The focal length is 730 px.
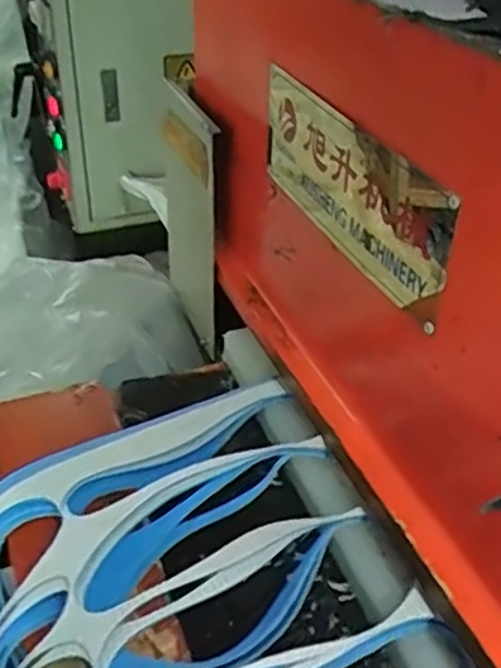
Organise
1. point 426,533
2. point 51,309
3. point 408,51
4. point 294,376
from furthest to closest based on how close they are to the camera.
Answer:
point 51,309 > point 294,376 > point 426,533 > point 408,51

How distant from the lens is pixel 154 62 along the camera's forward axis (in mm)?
1309

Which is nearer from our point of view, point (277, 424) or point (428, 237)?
point (428, 237)

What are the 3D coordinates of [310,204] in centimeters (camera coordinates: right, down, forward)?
(5.2, -11.1, 61.3)

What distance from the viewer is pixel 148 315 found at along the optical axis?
0.992m

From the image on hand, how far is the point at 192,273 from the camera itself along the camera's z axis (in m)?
0.966

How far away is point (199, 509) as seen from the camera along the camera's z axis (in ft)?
1.973

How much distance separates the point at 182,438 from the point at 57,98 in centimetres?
77.2

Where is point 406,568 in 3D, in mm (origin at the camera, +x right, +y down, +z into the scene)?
(118, 176, 552)

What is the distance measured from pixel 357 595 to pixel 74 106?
0.989 metres

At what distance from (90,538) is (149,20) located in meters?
0.997

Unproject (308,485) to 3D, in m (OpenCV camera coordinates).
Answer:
(0.050, 0.129, 0.629)

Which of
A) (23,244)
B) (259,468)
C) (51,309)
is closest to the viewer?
(259,468)

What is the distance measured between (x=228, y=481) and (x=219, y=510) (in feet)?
0.090

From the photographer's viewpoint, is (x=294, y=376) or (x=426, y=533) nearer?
(x=426, y=533)

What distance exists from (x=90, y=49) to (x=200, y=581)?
3.361 ft

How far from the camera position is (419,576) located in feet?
1.758

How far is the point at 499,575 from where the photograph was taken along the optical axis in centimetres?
51.6

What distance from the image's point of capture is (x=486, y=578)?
0.511m

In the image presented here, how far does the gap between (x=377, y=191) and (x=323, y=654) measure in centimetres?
30.9

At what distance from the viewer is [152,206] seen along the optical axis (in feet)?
4.156

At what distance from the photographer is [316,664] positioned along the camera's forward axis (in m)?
0.476

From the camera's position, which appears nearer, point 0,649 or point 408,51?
point 408,51
